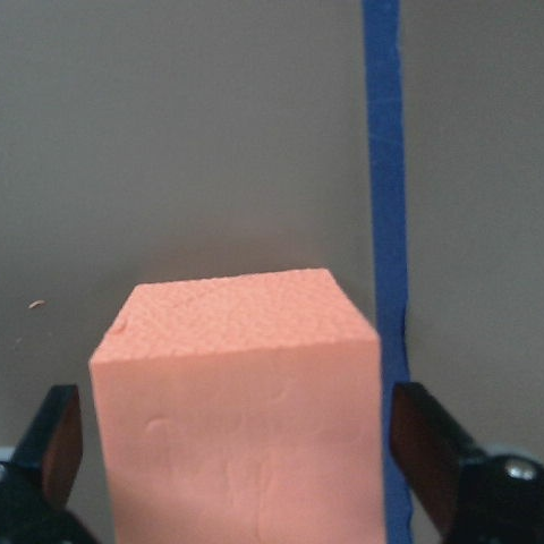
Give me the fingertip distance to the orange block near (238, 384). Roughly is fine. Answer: 5 centimeters
